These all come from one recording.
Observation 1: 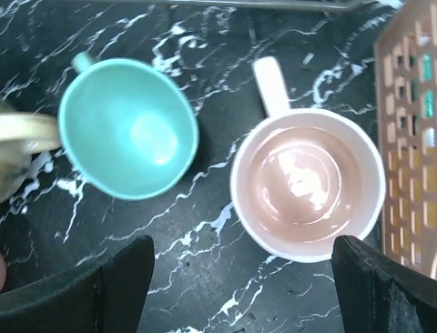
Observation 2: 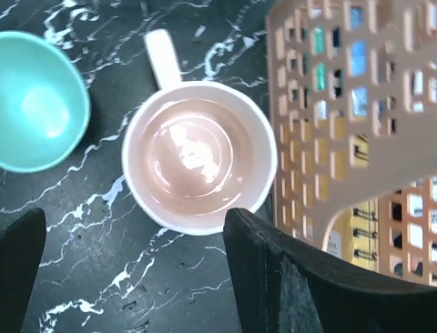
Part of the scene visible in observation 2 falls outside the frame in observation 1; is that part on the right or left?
right
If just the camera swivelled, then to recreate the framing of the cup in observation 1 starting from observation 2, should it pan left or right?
left
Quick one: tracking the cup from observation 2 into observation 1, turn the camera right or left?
right
